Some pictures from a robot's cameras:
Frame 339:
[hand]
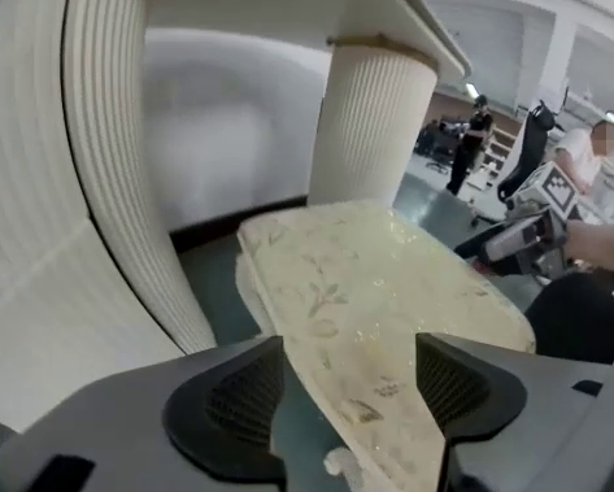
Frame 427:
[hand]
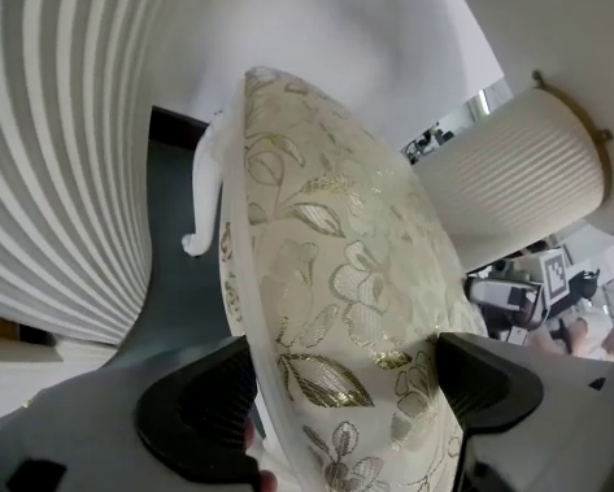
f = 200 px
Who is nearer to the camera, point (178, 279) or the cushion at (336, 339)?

cushion at (336, 339)

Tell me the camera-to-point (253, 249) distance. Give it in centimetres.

9.6

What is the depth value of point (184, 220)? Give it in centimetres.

46.6

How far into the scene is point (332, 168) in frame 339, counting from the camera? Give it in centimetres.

49.4

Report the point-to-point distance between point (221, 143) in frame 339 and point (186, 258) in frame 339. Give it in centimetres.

43.4

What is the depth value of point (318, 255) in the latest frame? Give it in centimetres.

9.8

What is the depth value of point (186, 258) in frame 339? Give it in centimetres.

72.3

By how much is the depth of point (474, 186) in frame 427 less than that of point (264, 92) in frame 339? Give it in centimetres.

35.4

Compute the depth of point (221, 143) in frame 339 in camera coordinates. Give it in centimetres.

62.1

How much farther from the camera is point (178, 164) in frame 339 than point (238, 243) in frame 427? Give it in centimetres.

47.5

